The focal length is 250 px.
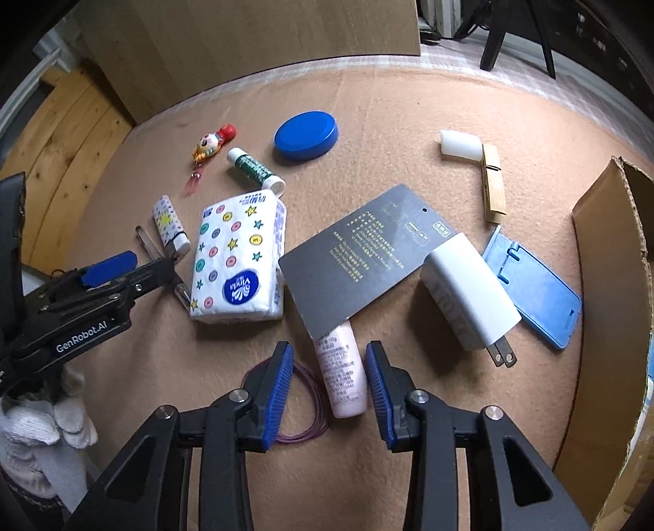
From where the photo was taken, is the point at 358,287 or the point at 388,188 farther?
the point at 388,188

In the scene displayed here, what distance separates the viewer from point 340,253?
13.4 centimetres

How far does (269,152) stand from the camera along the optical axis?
0.602 feet

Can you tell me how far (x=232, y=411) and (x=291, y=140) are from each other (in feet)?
0.576

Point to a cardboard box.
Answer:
[605,286]

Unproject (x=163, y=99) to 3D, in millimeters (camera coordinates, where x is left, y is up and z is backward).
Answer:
(301, 334, -294)

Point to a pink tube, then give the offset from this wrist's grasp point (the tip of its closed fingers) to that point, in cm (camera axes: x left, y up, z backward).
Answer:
[341,376], offset (-0.5, -0.5, 2.2)

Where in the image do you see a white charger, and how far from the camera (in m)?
[470,294], 0.088 m

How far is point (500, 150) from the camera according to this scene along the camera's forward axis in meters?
0.135

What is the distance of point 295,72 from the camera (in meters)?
0.228

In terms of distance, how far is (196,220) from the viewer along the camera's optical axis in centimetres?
18.4

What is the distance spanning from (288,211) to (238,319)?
0.077 m

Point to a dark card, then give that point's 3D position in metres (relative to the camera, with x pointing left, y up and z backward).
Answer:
(364, 253), at (-0.019, 0.015, -0.133)

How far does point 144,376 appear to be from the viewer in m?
0.158

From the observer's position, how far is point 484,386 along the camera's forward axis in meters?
0.104

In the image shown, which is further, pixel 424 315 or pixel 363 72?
pixel 363 72

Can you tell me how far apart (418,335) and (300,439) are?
0.277 feet

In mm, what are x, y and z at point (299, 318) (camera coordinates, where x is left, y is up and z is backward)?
(16, -20, -139)

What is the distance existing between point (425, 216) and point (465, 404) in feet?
0.347

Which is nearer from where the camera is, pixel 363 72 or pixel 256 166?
pixel 256 166

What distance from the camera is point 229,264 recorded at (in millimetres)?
126

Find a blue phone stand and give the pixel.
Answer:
[531,286]
